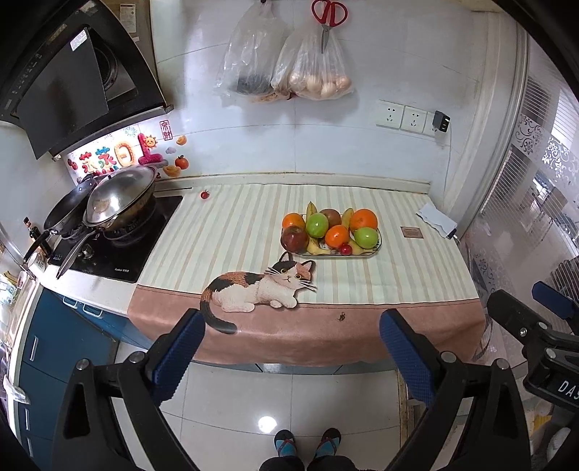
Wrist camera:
Query: What's the z-distance of the folded white cloth @ (436, 219) from the camera? Report lengths in metres.
Result: About 0.656 m from the camera.
Query: At what distance from the camera does the small red fruit @ (204, 194) appear? Report lengths in metres.
Result: It's roughly 0.765 m from the lens.
Query: Quick one: depth of the small brown tag @ (412, 232)? Report lengths in metres.
Result: The small brown tag @ (412, 232) sits about 0.639 m away.
Query: Quick one: depth of the lidded wok @ (119, 195)? Report lengths in metres.
Result: I'd say 0.512 m.
Query: Between the point at (217, 135) and the point at (316, 245), which is at greater depth?
Result: The point at (217, 135), I'd say.
Query: Which is farther away in this picture, the dark red apple @ (294, 239) or the point at (275, 420)?
Result: The point at (275, 420) sits farther back.
Query: Using depth, how far is the small brown tag @ (412, 232) from the dark red apple @ (294, 239)? Report lengths in metres.
Result: approx 0.398 m
Query: What's the camera's distance to the point at (198, 235)? Report lengths in metres.
Result: Maybe 0.645 m.
